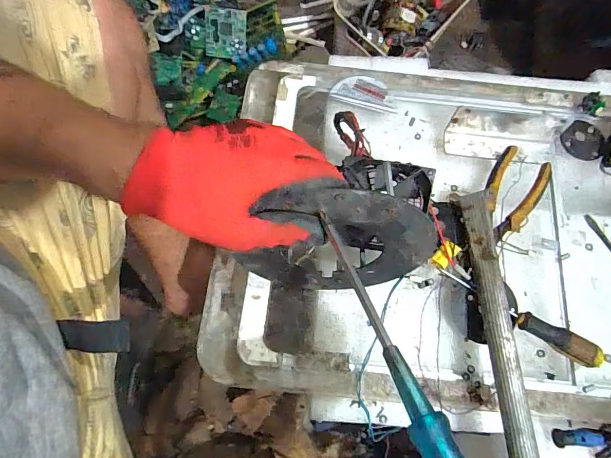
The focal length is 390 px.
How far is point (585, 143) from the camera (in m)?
0.480
